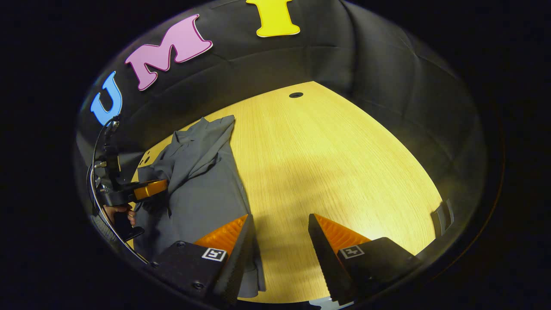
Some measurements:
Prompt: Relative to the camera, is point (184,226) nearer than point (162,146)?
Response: Yes

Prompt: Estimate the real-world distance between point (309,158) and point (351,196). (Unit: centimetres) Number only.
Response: 11.4

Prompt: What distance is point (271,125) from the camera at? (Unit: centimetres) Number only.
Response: 37.3

